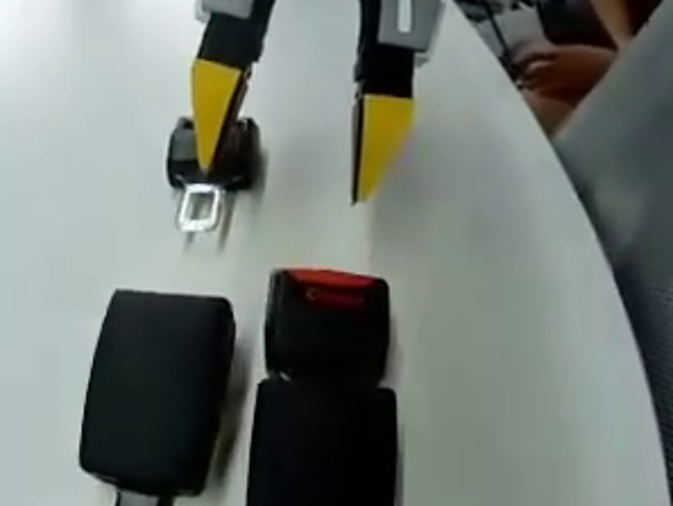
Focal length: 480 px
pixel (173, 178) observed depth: 255 millimetres
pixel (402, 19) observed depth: 188 millimetres
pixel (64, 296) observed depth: 205 millimetres
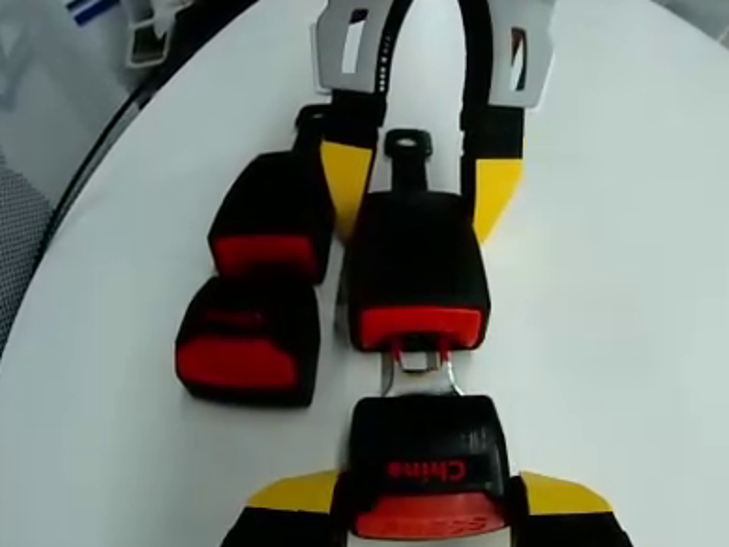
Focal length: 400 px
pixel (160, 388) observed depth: 152 millimetres
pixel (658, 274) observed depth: 176 millimetres
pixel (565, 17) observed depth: 479 millimetres
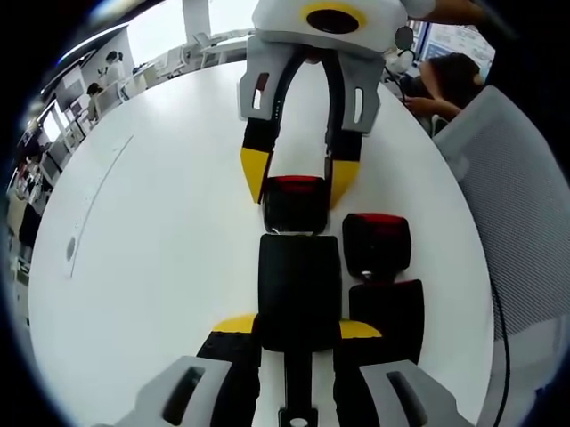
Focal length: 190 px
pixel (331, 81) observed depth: 108 millimetres
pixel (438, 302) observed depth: 127 millimetres
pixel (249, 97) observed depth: 110 millimetres
